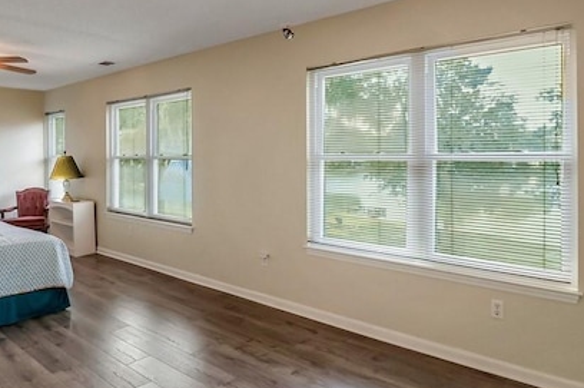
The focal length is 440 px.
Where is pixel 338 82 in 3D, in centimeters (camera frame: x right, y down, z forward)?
(36, -91, 353)

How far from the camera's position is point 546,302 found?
2.73 m

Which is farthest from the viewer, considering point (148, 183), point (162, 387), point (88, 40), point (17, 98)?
point (17, 98)

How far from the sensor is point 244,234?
13.7ft

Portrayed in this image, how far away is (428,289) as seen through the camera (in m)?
3.12

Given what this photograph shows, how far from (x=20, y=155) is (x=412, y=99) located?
607cm

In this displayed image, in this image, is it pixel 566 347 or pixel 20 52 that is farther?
pixel 20 52

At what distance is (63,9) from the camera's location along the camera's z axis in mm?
3008

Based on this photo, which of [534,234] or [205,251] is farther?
[205,251]

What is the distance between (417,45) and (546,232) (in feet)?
4.70

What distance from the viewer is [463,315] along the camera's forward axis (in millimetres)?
2999

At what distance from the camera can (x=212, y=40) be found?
13.3 ft

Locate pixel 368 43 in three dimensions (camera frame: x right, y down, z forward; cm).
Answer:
(56, -113, 327)

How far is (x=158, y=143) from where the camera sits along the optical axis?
514 centimetres

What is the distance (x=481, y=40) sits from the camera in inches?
112

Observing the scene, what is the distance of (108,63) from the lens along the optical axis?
16.0 ft

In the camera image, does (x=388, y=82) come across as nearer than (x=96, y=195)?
Yes

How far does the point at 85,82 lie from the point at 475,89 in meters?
5.21

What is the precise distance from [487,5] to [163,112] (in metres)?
3.56

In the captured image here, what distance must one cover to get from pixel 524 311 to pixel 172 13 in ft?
10.3

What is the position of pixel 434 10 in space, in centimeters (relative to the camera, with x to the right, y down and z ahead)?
(95, -124, 297)

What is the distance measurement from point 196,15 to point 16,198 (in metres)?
4.78

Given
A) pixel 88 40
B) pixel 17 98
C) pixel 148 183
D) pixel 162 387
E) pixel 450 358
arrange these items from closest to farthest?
pixel 162 387, pixel 450 358, pixel 88 40, pixel 148 183, pixel 17 98
